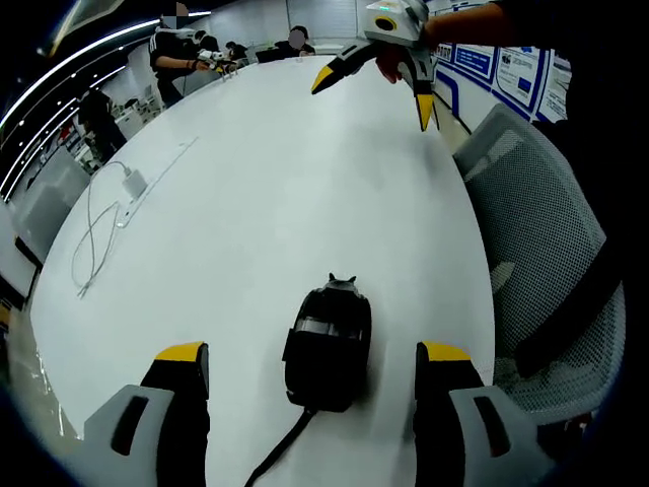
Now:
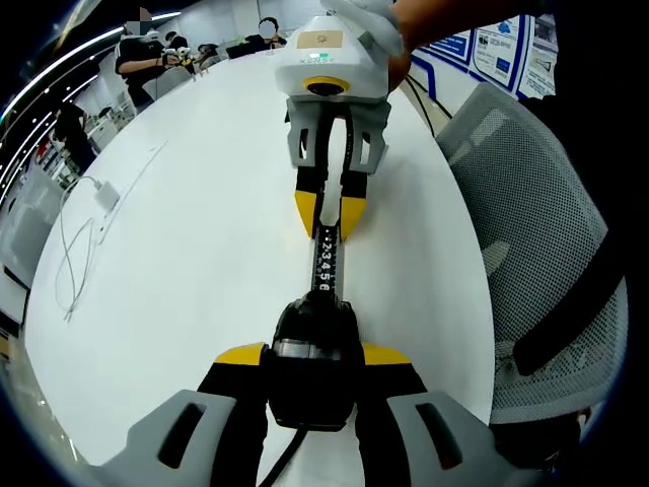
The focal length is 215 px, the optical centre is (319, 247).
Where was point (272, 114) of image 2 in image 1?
[302, 120]
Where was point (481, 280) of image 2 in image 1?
[485, 286]
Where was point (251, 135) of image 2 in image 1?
[282, 138]
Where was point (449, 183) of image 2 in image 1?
[463, 197]
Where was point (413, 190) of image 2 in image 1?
[428, 201]
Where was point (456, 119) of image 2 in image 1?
[474, 136]
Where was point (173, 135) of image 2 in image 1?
[205, 131]
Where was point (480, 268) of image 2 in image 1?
[485, 276]
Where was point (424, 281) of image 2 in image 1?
[432, 284]
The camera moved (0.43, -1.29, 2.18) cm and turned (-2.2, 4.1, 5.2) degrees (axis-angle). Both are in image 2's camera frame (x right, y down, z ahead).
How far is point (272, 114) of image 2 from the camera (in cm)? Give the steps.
Same point in image 1: (302, 120)
Lens distortion: too large to triangulate
Depth by eye ≈ 37.1 cm
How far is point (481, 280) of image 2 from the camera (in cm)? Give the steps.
Same point in image 1: (485, 286)
Lens distortion: too large to triangulate
Depth by eye ≈ 18.8 cm
